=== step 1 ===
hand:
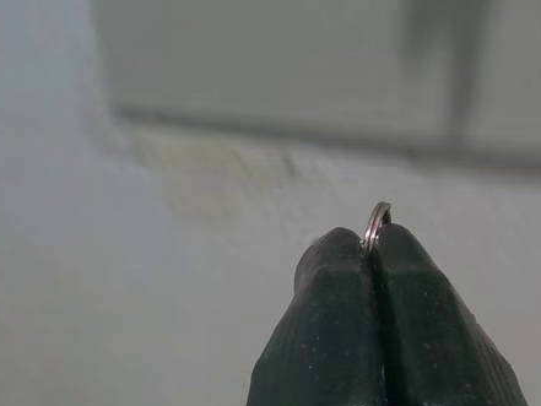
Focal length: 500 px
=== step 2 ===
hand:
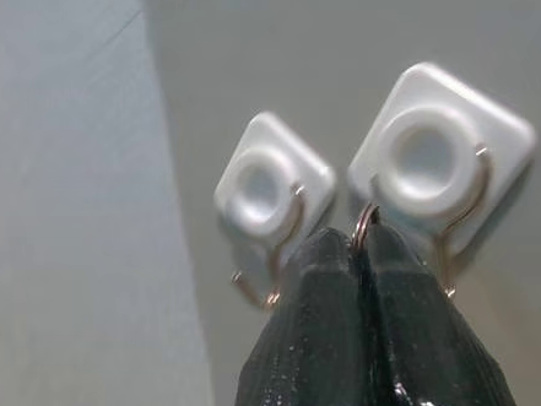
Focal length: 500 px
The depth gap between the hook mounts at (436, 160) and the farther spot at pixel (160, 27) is 8 centimetres.
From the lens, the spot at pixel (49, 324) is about 29 centimetres away.
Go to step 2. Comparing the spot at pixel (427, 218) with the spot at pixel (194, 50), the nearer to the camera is the spot at pixel (427, 218).
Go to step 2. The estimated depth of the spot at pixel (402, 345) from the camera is 6 centimetres.
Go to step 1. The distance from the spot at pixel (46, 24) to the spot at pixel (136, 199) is 8 centimetres.
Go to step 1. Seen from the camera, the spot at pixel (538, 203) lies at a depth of 16 centimetres.
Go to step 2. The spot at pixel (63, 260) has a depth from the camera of 27 centimetres.
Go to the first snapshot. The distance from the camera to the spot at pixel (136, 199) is 24 centimetres.
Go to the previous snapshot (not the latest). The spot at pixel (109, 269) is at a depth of 27 centimetres.
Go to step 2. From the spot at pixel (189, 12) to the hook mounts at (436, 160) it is 11 centimetres.
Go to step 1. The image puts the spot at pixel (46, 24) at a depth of 22 centimetres.
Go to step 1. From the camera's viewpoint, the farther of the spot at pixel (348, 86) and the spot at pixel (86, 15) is the spot at pixel (86, 15).
